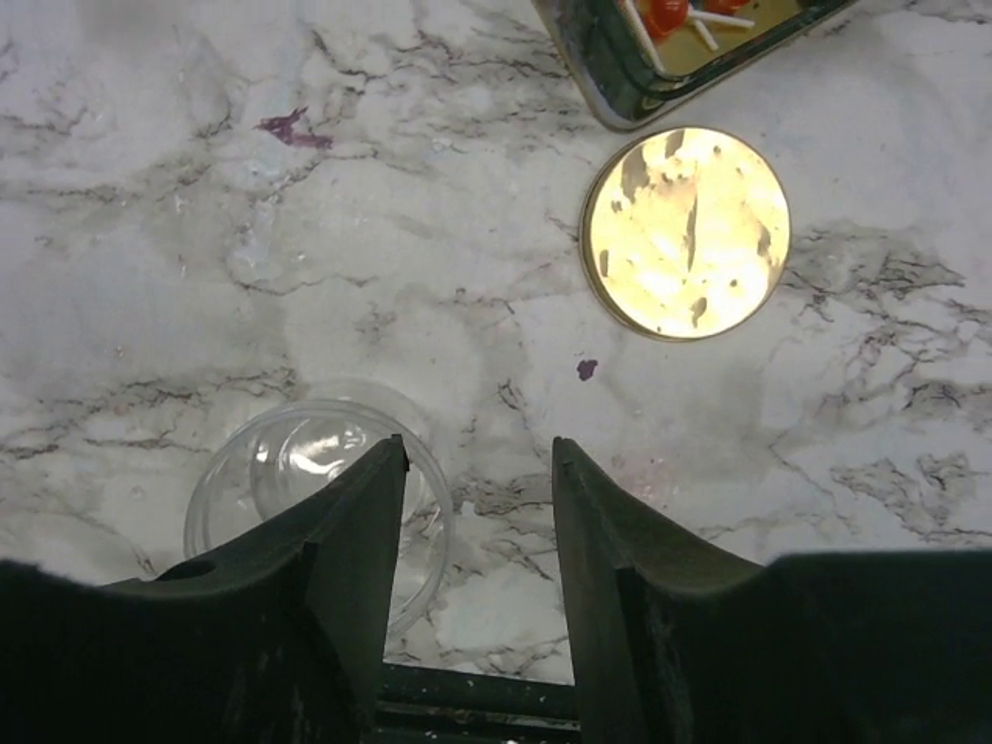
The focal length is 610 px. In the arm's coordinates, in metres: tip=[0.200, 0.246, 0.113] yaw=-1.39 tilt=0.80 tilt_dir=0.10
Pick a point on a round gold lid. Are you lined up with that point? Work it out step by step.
Round gold lid: at (684, 236)
Spot straight below the gripper: (469, 406)
Error right in the picture ≈ 0.085 m
Error up in the picture ≈ 0.066 m
Picture right, in the arm's axes = (cos(yaw), sin(yaw)) = (cos(-1.39), sin(-1.39)) = (0.180, -0.984)
Picture up, in the arm's axes = (-sin(yaw), cos(yaw)) = (0.984, 0.180)
Move = error right · picture right + error up · picture up = 0.085 · (0.180, -0.984) + 0.066 · (0.984, 0.180) = (0.080, -0.072) m
New position = tip + move = (0.200, 0.246) + (0.080, -0.072) = (0.280, 0.174) m
Distance to move = √(0.080² + (-0.072)²) = 0.108 m
Lined up (within 0.02 m)? 0.108 ≥ 0.02, so no
